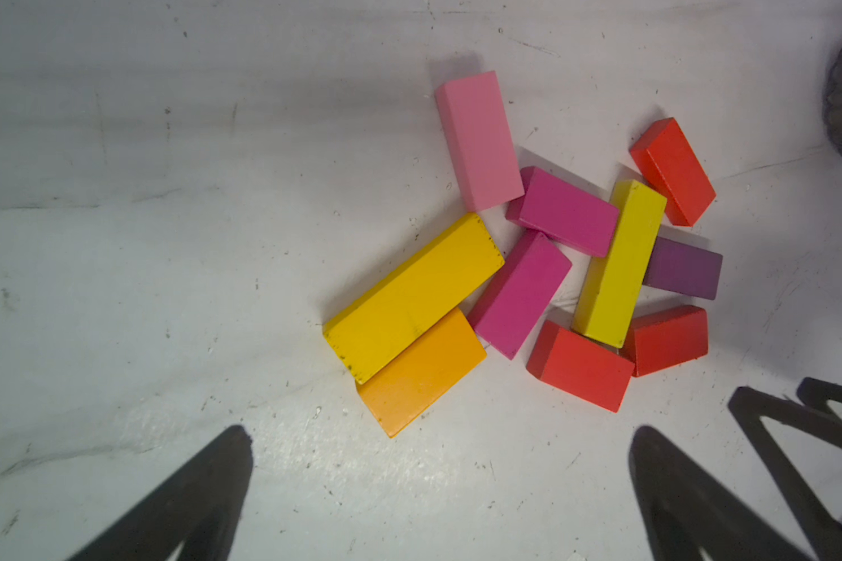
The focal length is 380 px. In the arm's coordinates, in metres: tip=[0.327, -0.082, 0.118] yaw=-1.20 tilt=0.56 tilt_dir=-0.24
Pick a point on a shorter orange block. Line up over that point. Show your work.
Shorter orange block: at (398, 393)
Spot straight below the gripper: (383, 346)
Error right in the image ≈ 0.007 m
Error up in the image ≈ -0.022 m
Image right, in the arm's axes = (cos(yaw), sin(yaw)) = (cos(-1.20), sin(-1.20)) = (0.362, -0.932)
Image up, in the arm's axes = (-sin(yaw), cos(yaw)) = (0.932, 0.362)
Move = error right × image right + error up × image up = 0.007 × (0.362, -0.932) + (-0.022) × (0.932, 0.362) = (-0.018, -0.014) m
Target = tip + move = (0.327, -0.082) + (-0.018, -0.014) = (0.309, -0.096) m
Distance to move = √((-0.018)² + (-0.014)²) = 0.023 m
Already lined up (within 0.02 m)? 0.023 ≥ 0.02, so no
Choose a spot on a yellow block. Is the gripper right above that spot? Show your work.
Yellow block: at (391, 315)
Spot straight below the gripper: (383, 346)
Error right in the image ≈ 0.004 m
Error up in the image ≈ 0.013 m
Image right, in the arm's axes = (cos(yaw), sin(yaw)) = (cos(-1.20), sin(-1.20)) = (0.362, -0.932)
Image up, in the arm's axes = (-sin(yaw), cos(yaw)) = (0.932, 0.362)
Move = error right × image right + error up × image up = 0.004 × (0.362, -0.932) + 0.013 × (0.932, 0.362) = (0.014, 0.001) m
Target = tip + move = (0.327, -0.082) + (0.014, 0.001) = (0.341, -0.081) m
Distance to move = √(0.014² + 0.001²) = 0.014 m
Lined up (within 0.02 m)? 0.014 < 0.02, so yes
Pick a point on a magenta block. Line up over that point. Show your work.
Magenta block: at (515, 299)
Spot straight below the gripper: (383, 346)
Error right in the image ≈ 0.069 m
Error up in the image ≈ 0.016 m
Image right, in the arm's axes = (cos(yaw), sin(yaw)) = (cos(-1.20), sin(-1.20)) = (0.362, -0.932)
Image up, in the arm's axes = (-sin(yaw), cos(yaw)) = (0.932, 0.362)
Move = error right × image right + error up × image up = 0.069 × (0.362, -0.932) + 0.016 × (0.932, 0.362) = (0.040, -0.059) m
Target = tip + move = (0.327, -0.082) + (0.040, -0.059) = (0.367, -0.141) m
Distance to move = √(0.040² + (-0.059)²) = 0.071 m
Already lined up (within 0.02 m)? 0.071 ≥ 0.02, so no
